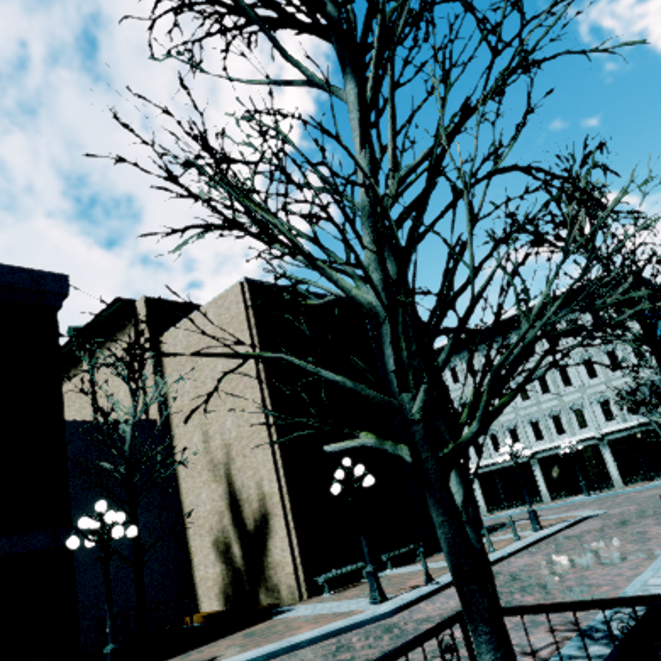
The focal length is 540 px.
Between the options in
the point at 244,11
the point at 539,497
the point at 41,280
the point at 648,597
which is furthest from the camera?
the point at 539,497

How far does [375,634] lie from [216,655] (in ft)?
12.8

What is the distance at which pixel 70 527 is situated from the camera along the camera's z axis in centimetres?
1333

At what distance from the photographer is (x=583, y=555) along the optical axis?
14.3 meters

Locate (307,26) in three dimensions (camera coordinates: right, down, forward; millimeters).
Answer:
(-214, -2863, 5126)

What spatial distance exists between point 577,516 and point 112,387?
2252cm

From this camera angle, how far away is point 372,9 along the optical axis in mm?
4255

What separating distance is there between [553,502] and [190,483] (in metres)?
25.5

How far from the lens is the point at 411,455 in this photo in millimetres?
4164

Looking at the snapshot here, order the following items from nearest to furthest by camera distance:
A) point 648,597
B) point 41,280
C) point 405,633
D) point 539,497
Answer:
point 648,597
point 405,633
point 41,280
point 539,497

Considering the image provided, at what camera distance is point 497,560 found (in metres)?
16.4

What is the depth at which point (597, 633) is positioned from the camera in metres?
7.27

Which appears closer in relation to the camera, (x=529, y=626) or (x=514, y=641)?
(x=514, y=641)

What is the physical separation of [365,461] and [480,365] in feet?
74.1

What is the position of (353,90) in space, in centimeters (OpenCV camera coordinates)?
(20, -210, 477)

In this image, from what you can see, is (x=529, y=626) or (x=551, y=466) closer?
(x=529, y=626)

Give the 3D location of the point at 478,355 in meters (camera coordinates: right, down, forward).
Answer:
(11.69, 1.94, 42.60)

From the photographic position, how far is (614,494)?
3172cm

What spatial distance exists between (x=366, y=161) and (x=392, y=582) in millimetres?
15668

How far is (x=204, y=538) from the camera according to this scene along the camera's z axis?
21.4 m

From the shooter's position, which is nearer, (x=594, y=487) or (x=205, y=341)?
(x=205, y=341)

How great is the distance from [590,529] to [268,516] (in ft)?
37.3

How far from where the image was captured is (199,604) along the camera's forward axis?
21.2 meters
